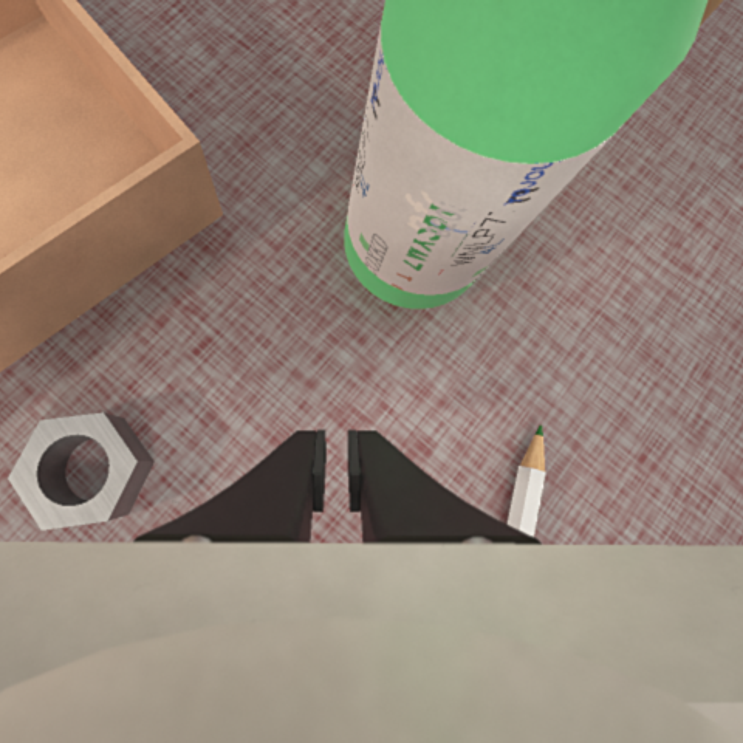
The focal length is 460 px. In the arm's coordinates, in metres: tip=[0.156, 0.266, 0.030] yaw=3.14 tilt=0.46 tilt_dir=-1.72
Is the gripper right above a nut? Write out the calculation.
Nut: at (51, 462)
Spot straight below the gripper: (329, 449)
Error right in the picture ≈ -0.088 m
Error up in the picture ≈ -0.004 m
Picture right, in the arm's axes = (cos(yaw), sin(yaw)) = (cos(3.14), sin(3.14)) = (-1.000, 0.002)
Picture up, in the arm's axes = (-sin(yaw), cos(yaw)) = (-0.002, -1.000)
Move = error right × picture right + error up × picture up = -0.088 × (-1.000, 0.002) + (-0.004) × (-0.002, -1.000) = (0.088, 0.004) m
Target = tip + move = (0.156, 0.266) + (0.088, 0.004) = (0.244, 0.270) m
Length of the move = √(0.088² + 0.004²) = 0.088 m
Lined up (within 0.02 m)? 0.088 ≥ 0.02, so no
